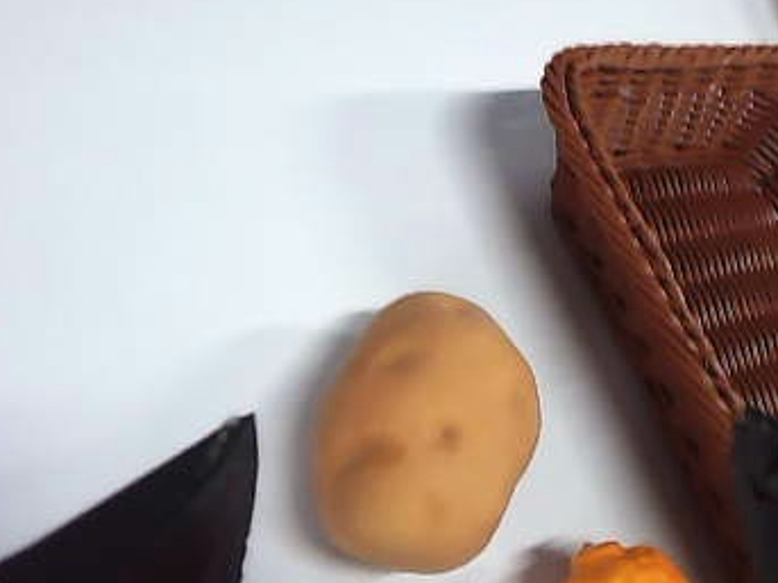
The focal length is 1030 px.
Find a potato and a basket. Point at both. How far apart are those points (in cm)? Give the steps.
Potato: at (432, 409), depth ≈ 30.1 cm
Basket: at (749, 227), depth ≈ 48.7 cm
Gap across the image ≈ 14.9 cm
Depth gap = 48.7 - 30.1 = 18.6 cm
Total distance = √(gap across the image² + depth gap²) = √(14.9² + 18.6²) = 23.8 cm
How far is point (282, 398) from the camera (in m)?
0.349
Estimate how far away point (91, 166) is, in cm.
36.3
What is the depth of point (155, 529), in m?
0.099
